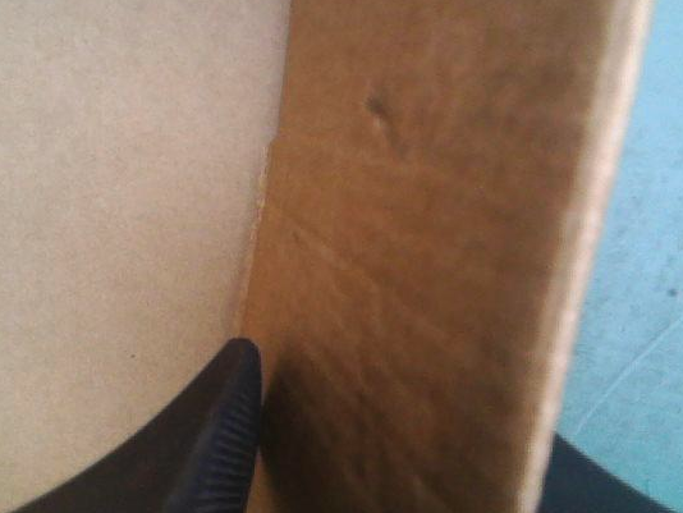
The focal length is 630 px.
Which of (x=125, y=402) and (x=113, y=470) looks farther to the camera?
(x=125, y=402)

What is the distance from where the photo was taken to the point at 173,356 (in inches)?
6.57

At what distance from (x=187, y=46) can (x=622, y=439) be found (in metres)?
0.152

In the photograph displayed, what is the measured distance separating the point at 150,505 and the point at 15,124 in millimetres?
123

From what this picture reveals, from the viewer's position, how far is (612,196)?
0.162m

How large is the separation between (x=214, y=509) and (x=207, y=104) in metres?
0.101

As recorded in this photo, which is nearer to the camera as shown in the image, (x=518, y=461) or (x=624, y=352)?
(x=518, y=461)

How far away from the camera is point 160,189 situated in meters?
0.160

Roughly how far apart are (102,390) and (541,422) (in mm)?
135

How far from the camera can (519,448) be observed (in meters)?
0.065

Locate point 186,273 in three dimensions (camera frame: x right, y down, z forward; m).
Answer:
(-0.040, 0.004, 0.163)

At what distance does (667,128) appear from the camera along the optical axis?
158mm

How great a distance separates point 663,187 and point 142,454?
0.139 metres

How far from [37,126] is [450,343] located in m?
0.129

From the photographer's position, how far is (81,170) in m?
0.160

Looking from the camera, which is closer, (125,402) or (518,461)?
(518,461)

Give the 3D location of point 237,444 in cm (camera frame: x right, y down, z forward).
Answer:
(-1.6, 2.9, 10.1)

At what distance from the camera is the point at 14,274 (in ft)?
0.540

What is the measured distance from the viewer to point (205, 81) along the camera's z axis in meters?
0.155

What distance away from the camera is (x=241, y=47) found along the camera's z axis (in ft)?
0.508

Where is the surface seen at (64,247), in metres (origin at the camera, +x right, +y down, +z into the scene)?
(-0.071, -0.002, 0.163)
